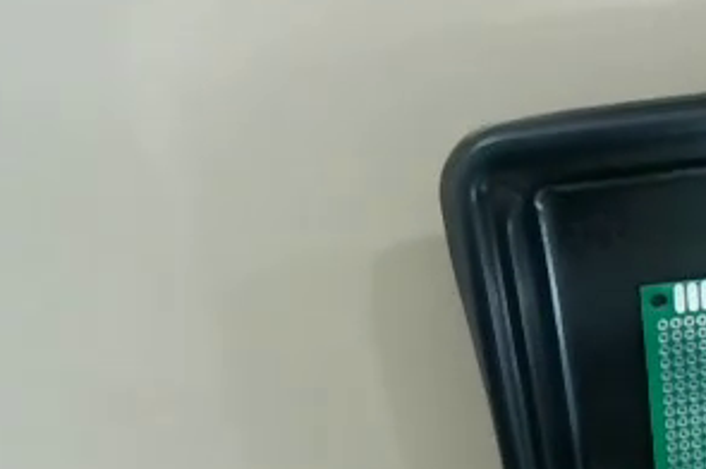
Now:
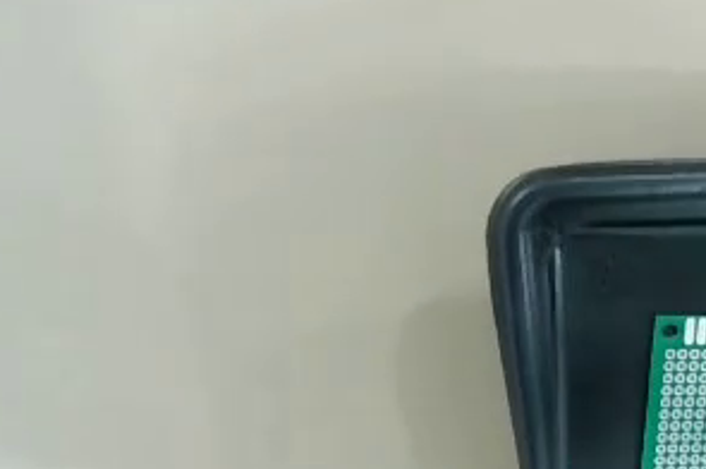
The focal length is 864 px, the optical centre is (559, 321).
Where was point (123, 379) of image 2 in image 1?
[106, 318]
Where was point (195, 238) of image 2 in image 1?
[187, 165]
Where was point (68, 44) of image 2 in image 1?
out of view
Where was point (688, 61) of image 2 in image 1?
out of view
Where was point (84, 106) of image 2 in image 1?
[76, 24]
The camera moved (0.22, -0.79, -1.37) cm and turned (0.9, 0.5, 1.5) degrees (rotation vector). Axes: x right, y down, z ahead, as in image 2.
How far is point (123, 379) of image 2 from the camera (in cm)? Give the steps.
Same point in image 1: (106, 318)
Lens distortion: too large to triangulate
Estimated depth ≈ 16.7 cm
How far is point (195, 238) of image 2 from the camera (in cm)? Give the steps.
Same point in image 1: (187, 165)
Lens distortion: too large to triangulate
Estimated depth ≈ 16.1 cm
